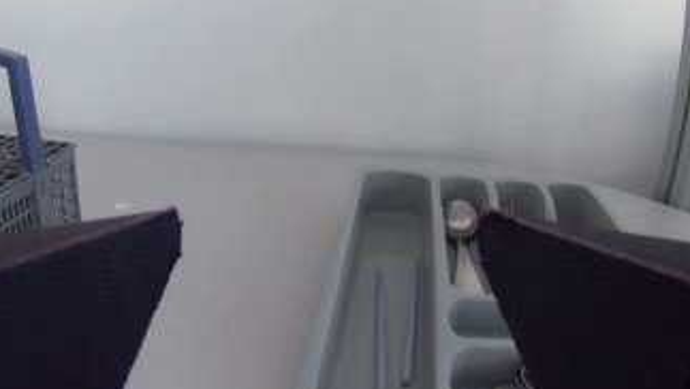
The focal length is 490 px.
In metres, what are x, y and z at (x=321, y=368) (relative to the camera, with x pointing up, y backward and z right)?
(-0.113, -0.298, -0.014)

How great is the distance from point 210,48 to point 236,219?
351 mm

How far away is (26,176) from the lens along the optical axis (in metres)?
0.308

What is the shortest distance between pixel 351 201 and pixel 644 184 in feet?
2.454

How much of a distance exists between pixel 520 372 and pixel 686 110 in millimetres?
547

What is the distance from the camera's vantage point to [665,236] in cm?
52.9

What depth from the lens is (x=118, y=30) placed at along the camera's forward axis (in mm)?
737

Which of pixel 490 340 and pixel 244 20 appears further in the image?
pixel 244 20

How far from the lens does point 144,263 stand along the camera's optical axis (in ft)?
0.279

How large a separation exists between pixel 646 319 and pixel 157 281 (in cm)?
8.4

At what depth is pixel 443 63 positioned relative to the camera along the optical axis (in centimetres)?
78.2

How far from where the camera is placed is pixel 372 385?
0.327 m

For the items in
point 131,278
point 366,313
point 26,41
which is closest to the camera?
point 131,278

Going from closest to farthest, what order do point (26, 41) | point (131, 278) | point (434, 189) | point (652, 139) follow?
point (131, 278), point (434, 189), point (26, 41), point (652, 139)

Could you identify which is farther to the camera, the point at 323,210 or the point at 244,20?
the point at 244,20

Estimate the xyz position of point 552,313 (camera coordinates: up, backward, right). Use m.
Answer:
(-0.021, -0.075, 0.034)

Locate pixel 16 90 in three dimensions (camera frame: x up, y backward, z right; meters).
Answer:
(0.064, -0.292, -0.242)

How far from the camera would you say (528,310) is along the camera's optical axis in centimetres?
8.4

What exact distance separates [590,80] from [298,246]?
0.638 metres

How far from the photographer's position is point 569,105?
82.2cm

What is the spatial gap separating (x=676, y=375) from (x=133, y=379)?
0.335 metres

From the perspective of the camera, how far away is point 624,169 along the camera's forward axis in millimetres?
881
